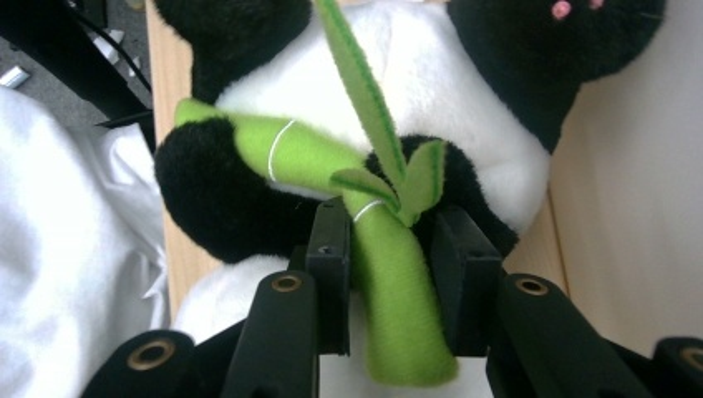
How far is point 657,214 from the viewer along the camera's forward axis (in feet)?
0.636

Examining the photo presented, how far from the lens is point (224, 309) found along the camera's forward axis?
119 millimetres

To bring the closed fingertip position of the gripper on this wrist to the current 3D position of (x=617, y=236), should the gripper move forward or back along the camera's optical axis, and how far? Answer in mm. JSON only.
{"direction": "forward", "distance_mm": 82}

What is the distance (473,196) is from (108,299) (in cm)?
29.0

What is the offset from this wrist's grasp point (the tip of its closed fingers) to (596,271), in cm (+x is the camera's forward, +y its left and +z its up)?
(8.0, -12.3, -3.2)

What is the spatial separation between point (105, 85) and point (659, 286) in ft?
1.767

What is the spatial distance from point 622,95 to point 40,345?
1.303ft

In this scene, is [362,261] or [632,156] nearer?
[362,261]

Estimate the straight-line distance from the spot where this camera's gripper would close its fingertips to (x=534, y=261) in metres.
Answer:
0.127

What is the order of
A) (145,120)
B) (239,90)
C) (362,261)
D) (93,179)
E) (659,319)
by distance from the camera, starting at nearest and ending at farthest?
(362,261), (239,90), (659,319), (93,179), (145,120)

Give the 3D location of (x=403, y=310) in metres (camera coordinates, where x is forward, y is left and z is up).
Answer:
(0.078, -0.011, -0.024)

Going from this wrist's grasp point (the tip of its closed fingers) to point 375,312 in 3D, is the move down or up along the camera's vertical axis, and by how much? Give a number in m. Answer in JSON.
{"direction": "down", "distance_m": 0.019}

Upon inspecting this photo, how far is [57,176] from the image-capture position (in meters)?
0.282

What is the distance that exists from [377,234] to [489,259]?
26 mm

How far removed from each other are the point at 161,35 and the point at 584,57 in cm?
25.7

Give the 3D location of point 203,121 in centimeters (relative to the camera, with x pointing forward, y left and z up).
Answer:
(9.8, 4.0, 2.1)

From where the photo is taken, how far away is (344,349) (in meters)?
0.076

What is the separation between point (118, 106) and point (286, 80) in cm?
45.9

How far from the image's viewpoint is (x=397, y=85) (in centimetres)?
9.2

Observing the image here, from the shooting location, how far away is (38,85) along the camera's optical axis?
1.042 m

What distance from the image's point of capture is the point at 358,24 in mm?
98

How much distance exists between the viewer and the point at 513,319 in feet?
0.199

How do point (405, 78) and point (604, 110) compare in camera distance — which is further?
point (604, 110)

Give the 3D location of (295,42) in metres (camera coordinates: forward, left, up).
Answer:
(0.100, 0.015, 0.043)

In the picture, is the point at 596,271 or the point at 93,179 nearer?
the point at 596,271

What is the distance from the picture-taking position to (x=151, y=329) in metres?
0.285

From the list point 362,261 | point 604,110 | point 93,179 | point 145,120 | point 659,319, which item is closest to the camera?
point 362,261
